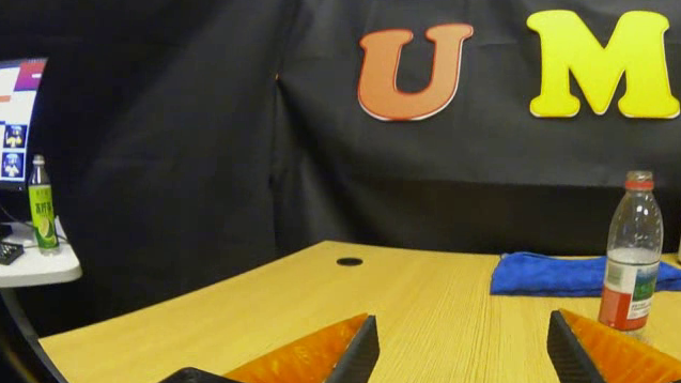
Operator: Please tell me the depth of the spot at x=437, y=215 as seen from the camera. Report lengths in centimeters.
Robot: 71.5
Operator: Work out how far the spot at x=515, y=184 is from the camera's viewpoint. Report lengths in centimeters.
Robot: 61.0
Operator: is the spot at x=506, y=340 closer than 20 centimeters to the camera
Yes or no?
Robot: no
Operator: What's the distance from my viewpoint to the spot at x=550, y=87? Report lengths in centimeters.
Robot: 57.3
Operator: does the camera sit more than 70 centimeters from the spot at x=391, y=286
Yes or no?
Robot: no
